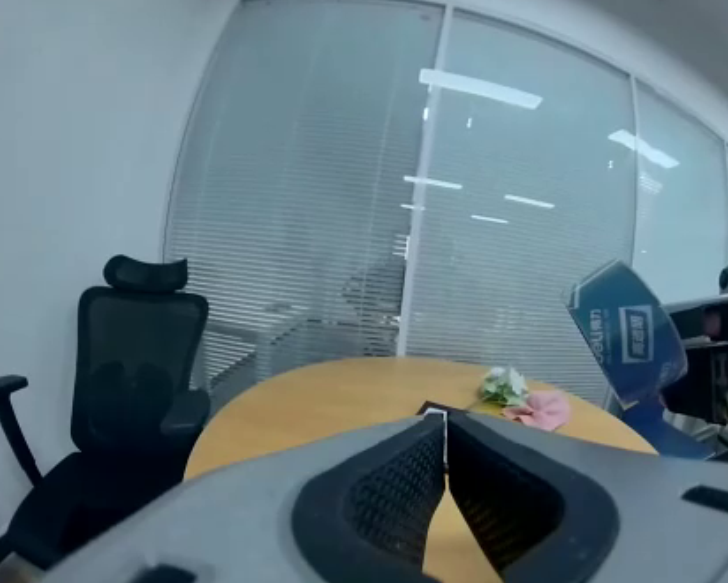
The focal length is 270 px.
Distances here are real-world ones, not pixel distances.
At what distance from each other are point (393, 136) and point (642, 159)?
4.119 ft

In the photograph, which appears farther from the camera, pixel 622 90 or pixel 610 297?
pixel 622 90

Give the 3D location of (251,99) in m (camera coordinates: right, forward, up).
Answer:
(-0.512, 0.991, 0.788)

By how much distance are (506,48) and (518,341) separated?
1345 mm

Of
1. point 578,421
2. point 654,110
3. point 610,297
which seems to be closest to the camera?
point 610,297

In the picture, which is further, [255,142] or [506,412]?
[255,142]

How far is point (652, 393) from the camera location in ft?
0.294

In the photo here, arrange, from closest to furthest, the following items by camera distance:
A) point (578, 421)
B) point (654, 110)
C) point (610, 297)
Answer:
point (610, 297) < point (578, 421) < point (654, 110)

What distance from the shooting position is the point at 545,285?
0.919 meters

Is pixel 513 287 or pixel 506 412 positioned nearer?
pixel 506 412

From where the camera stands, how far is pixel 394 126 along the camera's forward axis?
3.099ft

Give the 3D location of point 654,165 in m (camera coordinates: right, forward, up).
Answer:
(1.433, 0.764, 0.668)

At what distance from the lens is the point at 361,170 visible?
0.979 m

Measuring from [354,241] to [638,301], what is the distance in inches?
37.54

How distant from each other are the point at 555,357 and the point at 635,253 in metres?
0.657

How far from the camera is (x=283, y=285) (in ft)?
3.465

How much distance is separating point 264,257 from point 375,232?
443mm

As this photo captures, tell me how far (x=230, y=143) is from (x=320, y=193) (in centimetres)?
46.0

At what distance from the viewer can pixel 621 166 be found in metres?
0.807

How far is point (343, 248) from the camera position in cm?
101.6

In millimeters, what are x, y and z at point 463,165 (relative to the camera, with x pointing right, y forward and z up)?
(367, 918, 495)

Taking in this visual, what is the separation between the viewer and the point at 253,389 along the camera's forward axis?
2.166ft

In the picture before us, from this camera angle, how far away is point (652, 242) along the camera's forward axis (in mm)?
809
